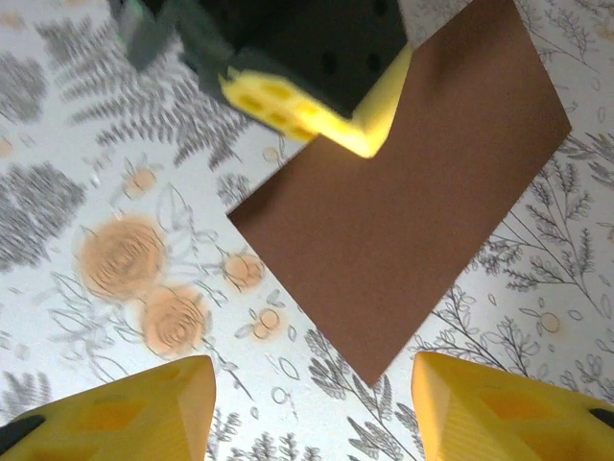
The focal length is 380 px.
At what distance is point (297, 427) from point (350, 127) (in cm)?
11.9

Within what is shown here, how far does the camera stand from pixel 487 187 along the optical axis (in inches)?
7.22

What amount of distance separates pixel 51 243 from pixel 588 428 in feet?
0.681

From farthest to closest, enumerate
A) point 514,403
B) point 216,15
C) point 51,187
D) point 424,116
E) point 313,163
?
point 51,187, point 424,116, point 313,163, point 216,15, point 514,403

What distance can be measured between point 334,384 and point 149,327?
8.5 cm

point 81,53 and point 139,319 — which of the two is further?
point 81,53

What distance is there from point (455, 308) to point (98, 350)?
0.160m

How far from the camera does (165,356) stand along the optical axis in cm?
16.0

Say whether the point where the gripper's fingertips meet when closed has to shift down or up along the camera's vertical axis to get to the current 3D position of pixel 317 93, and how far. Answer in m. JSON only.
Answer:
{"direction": "up", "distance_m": 0.075}

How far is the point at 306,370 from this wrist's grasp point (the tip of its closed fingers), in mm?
72

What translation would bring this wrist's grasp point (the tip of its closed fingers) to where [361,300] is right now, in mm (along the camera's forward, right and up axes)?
(58, 20, 7)

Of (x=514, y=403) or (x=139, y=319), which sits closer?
(x=514, y=403)

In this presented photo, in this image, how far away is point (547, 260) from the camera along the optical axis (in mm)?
186

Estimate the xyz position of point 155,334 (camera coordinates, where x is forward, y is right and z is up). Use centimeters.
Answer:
(16.4, -6.8, -4.6)

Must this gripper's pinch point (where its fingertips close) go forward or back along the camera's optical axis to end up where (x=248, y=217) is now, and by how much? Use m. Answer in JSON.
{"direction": "forward", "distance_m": 0.032}

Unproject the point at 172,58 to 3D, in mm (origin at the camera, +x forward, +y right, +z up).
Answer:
(228, -85, 106)

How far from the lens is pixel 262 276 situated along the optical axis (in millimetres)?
177

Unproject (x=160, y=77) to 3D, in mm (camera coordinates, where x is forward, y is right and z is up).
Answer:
(222, -89, 91)

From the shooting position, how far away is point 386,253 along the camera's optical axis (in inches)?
6.11

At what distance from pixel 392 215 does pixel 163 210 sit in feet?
0.369

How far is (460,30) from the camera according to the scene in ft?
0.552

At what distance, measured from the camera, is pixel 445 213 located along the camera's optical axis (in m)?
0.170

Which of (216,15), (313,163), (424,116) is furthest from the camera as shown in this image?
(424,116)

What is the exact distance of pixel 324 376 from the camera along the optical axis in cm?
16.0

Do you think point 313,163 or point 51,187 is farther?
point 51,187

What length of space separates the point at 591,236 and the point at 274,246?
17.1cm

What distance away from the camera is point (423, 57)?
6.28 inches
